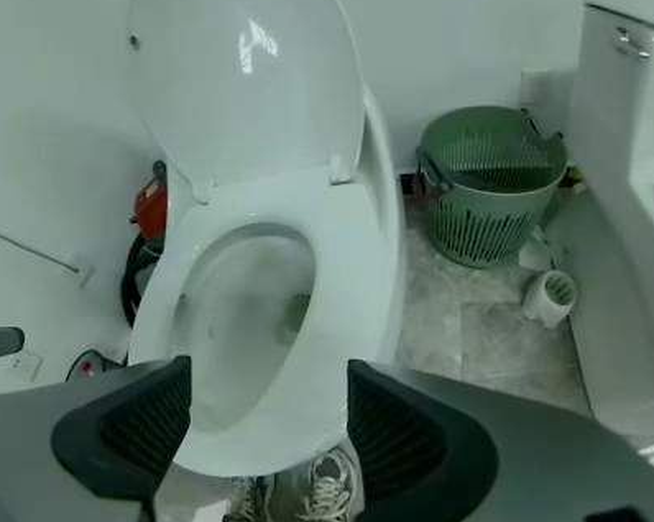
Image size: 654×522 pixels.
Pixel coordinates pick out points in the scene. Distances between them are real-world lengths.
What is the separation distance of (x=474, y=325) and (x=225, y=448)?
24.15 inches

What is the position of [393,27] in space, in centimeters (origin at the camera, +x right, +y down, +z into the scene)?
(18.6, -52.2, 44.2)

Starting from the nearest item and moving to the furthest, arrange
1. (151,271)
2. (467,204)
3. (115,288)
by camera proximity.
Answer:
(467,204) → (115,288) → (151,271)

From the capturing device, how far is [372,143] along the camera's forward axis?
31.9cm

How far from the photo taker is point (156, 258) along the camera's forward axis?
67.4cm

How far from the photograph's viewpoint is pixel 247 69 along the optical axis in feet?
0.898

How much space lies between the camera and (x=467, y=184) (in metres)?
0.733

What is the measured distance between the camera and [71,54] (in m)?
0.379

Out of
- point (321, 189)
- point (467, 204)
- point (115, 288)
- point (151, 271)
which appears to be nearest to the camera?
point (321, 189)

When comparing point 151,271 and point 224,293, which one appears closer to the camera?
point 224,293

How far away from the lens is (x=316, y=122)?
316mm

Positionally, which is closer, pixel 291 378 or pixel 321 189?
pixel 291 378

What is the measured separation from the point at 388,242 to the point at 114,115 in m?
1.025

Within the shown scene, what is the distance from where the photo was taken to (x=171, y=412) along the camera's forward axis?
6.9 centimetres

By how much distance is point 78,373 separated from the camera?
0.491 meters

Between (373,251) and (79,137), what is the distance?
0.950m

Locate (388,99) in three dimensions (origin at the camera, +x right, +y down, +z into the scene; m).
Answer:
(0.184, -0.424, 0.601)

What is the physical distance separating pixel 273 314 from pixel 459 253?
502 mm

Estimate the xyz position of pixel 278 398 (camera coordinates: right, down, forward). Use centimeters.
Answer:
(-4.3, 14.0, 23.3)

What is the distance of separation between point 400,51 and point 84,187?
100.7 cm

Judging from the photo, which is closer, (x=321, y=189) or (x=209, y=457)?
(x=209, y=457)

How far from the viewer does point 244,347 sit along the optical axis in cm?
45.0

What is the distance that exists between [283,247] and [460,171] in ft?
2.124
